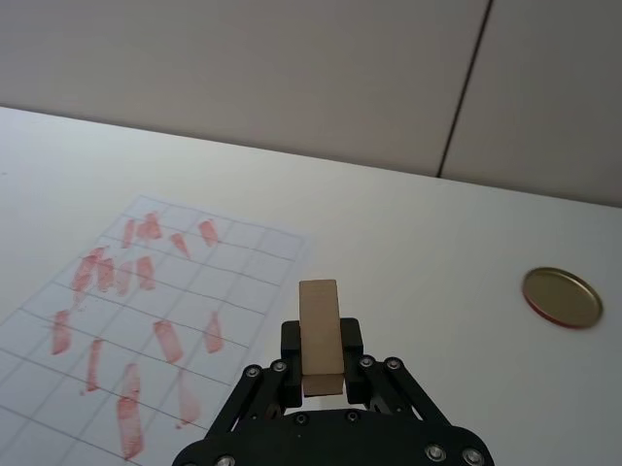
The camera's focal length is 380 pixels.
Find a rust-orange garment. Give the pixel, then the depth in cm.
This photo doesn't show any rust-orange garment.
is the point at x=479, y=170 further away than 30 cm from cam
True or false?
True.
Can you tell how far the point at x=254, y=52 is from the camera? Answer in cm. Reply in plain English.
Seen from the camera, the point at x=254, y=52 lies at a depth of 41.7 cm.
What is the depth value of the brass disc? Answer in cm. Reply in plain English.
In this image, the depth of the brass disc is roughly 33.4 cm.
